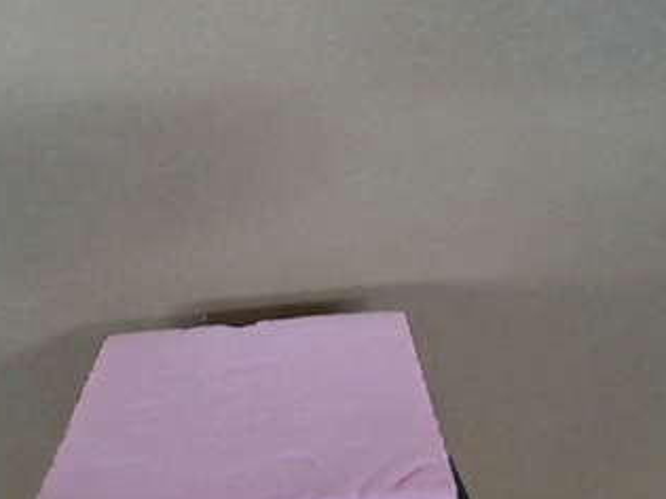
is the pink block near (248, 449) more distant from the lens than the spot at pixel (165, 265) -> no
